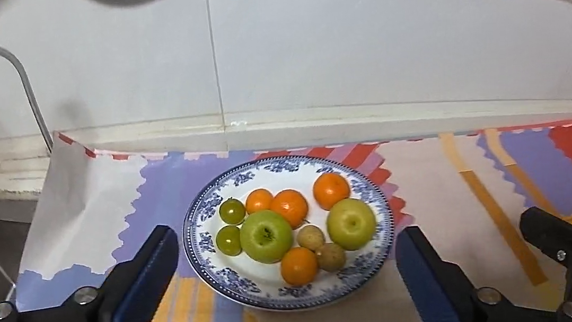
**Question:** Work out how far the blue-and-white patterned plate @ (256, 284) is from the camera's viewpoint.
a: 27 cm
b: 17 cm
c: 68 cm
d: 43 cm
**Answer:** a

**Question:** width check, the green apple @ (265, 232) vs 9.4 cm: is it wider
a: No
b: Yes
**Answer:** a

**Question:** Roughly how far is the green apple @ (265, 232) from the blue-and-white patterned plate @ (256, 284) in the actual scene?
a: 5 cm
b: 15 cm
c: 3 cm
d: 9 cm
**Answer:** a

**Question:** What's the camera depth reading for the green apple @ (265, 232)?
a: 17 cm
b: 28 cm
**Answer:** b

